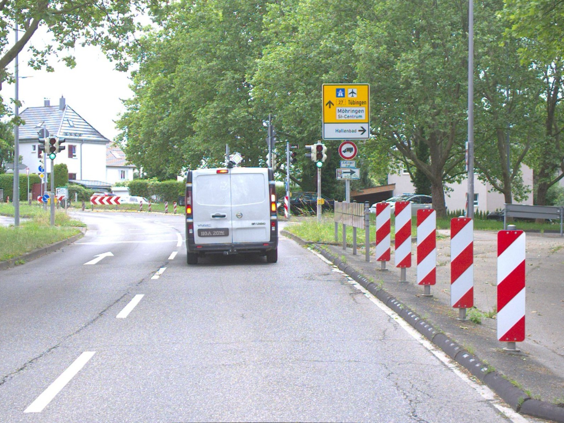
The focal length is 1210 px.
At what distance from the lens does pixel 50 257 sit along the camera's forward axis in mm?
28439

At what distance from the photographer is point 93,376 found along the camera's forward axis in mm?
10017

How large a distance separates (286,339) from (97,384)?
3137 millimetres

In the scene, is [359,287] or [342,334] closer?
[342,334]

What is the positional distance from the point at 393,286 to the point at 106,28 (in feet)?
73.0

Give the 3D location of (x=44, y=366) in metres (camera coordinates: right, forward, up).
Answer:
(-2.09, 10.59, -1.36)

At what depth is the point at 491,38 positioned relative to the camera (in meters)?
52.3

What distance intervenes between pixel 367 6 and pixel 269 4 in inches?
626

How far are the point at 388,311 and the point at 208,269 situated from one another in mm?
8405

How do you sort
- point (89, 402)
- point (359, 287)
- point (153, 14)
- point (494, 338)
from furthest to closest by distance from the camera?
point (153, 14), point (359, 287), point (494, 338), point (89, 402)

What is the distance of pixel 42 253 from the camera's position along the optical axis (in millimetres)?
27881

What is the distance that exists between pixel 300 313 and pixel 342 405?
6374 mm

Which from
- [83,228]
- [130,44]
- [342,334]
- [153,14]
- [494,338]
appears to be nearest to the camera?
[494,338]

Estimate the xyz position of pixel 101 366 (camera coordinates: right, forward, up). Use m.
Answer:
(-1.58, 10.57, -1.35)

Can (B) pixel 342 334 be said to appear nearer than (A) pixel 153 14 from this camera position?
Yes

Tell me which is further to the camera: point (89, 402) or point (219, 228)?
point (219, 228)

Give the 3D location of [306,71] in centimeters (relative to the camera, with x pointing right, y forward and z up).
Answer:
(122, 6024, 694)

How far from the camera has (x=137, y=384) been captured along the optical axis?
9.69 m

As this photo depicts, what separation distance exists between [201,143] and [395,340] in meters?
66.0

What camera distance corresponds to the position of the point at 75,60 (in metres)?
37.4

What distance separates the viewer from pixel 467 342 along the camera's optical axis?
11374 mm

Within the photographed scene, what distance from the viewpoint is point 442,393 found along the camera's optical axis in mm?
9272

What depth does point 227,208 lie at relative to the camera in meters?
23.4
